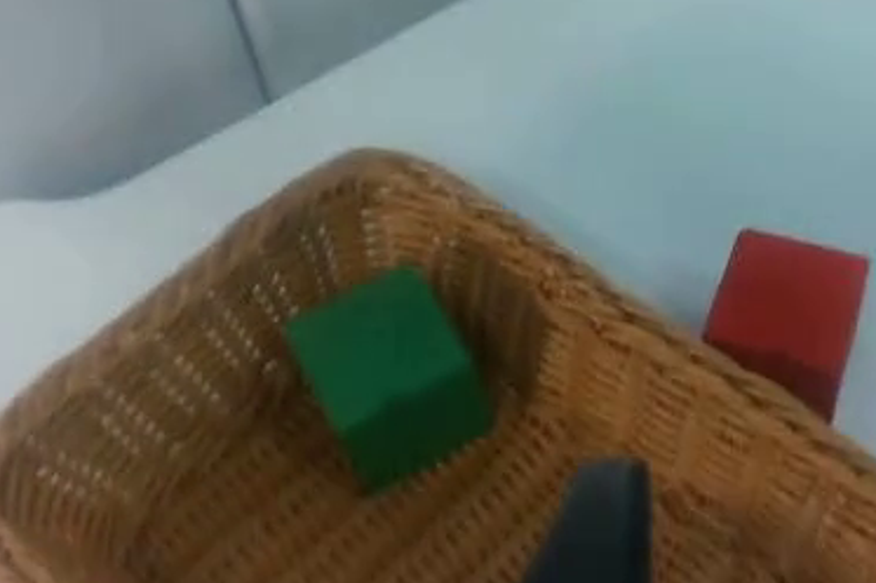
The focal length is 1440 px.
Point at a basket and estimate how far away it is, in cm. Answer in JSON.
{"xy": [851, 513], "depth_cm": 44.2}
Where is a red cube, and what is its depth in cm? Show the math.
Pixel: (785, 311)
Edges: (712, 304), (853, 341)
Size in pixels = √((853 - 712)² + (341 - 304)²) = 146 px
Physical size ≈ 4.9 cm
Depth = focal length × physical size / size in pixels = 1440 × 4.9 / 146 = 48.3 cm
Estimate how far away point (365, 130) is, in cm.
61.9
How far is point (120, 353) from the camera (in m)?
0.477
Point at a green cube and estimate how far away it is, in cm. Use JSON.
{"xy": [393, 377], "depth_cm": 46.8}
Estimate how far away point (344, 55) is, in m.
0.688
